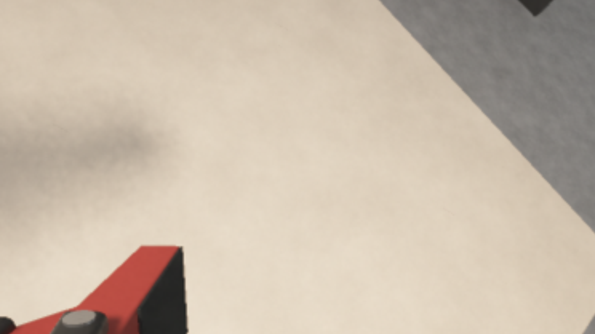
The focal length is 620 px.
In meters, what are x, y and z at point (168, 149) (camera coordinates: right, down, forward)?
(-0.102, -0.014, 0.494)

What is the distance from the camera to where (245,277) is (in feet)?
1.519

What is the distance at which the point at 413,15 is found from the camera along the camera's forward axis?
1966 millimetres

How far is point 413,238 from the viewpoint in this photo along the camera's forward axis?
1.779ft

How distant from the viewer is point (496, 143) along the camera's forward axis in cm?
65.0

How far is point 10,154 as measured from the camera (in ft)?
1.456

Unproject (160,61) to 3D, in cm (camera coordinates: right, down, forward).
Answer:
(-11.6, -8.9, 53.5)

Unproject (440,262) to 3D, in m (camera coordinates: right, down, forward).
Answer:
(0.128, 0.085, 0.540)

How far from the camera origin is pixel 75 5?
20.91 inches

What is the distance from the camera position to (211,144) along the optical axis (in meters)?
0.512

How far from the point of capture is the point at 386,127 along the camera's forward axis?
59.9 centimetres

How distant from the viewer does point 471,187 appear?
1.974 ft
